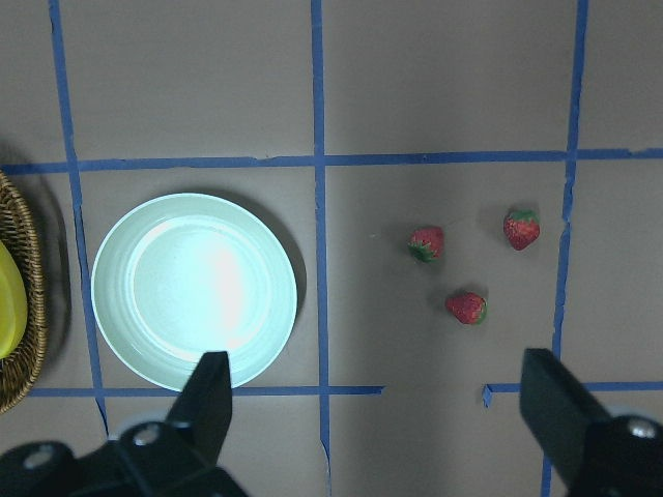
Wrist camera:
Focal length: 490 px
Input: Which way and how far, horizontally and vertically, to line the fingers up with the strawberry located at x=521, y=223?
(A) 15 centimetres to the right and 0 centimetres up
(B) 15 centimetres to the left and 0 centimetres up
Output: (A)
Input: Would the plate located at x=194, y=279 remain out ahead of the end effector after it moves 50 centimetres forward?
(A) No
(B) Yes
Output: (A)
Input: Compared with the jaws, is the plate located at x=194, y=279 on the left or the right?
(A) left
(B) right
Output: (A)
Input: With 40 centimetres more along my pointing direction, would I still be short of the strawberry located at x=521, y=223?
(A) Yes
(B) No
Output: (B)
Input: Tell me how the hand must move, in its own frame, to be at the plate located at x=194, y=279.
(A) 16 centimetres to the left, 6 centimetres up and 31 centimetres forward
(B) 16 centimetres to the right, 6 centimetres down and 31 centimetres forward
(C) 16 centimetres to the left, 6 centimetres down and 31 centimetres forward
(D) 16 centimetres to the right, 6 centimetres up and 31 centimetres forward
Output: (C)
